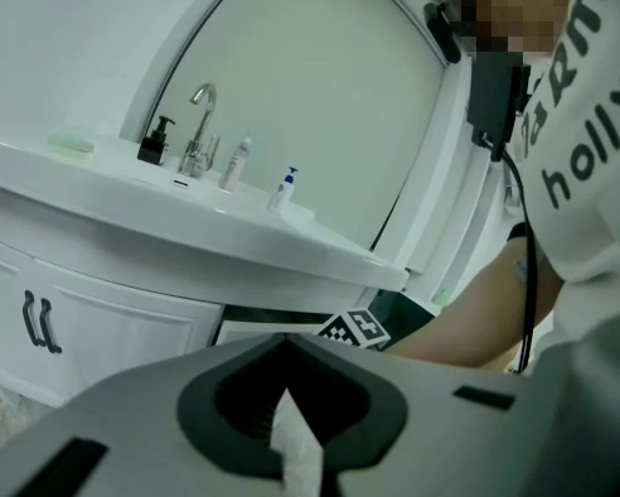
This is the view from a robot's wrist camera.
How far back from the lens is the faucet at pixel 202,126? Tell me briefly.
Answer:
Approximately 44.0 cm.
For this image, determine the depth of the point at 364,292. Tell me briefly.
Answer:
Close to 42.2 cm.
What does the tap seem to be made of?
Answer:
shiny metal, probably chrome
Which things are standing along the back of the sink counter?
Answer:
a tap, a soap dispenser and two bottles
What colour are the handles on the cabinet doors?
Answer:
black
